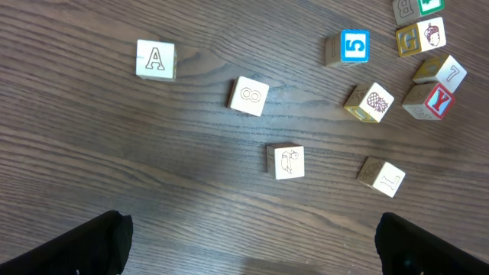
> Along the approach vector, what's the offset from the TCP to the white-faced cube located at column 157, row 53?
147 mm
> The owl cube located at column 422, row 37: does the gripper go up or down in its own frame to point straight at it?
Up
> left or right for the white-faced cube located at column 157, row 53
Left
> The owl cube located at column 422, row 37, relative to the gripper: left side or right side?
Right
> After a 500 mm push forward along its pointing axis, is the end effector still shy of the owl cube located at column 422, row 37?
No
